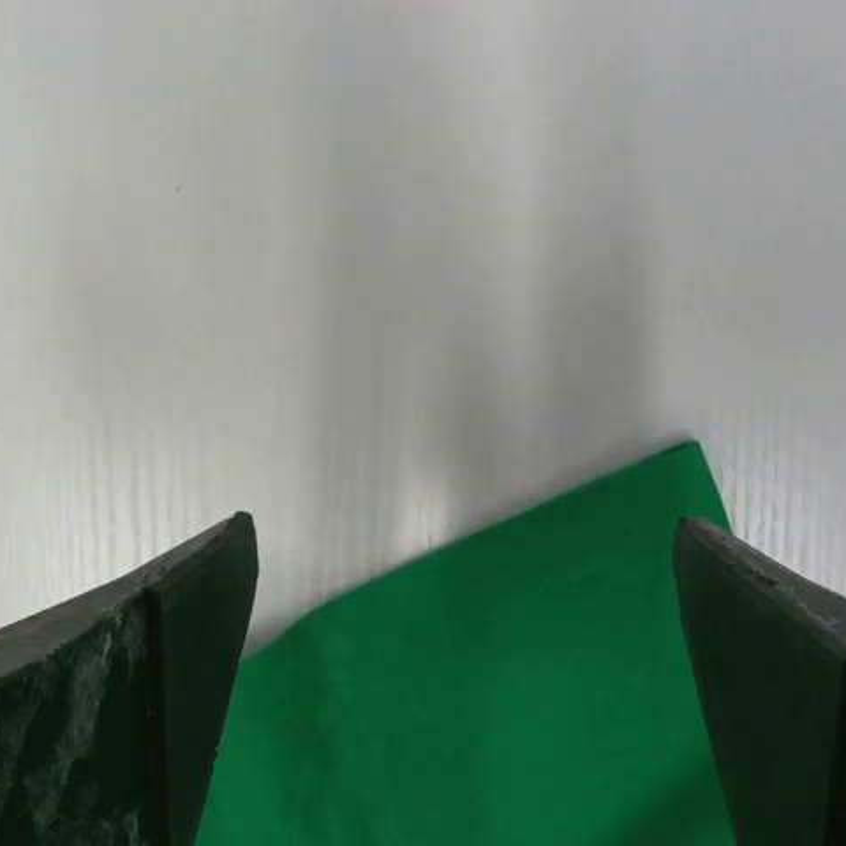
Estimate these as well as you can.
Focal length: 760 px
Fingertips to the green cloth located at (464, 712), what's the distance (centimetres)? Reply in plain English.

Straight-line range from the fingertips to the green cloth: 7.0 cm.

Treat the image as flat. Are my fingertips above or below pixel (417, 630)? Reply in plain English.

In the image, the fingertips are above pixel (417, 630).

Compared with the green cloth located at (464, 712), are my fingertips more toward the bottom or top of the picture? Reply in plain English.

The fingertips are nearer the top of the picture than the green cloth located at (464, 712).

